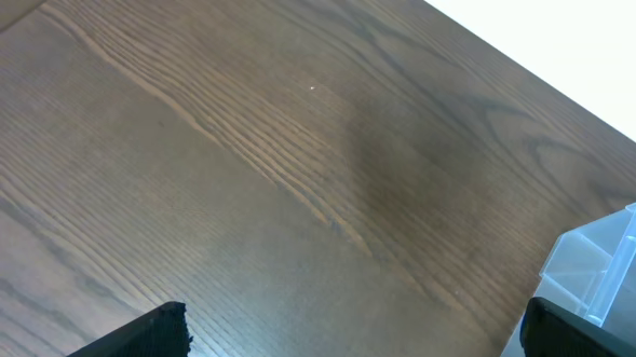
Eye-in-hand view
Estimate the distance from the fingertips to the container seen at (616, 274). Give it in inches.
11.4
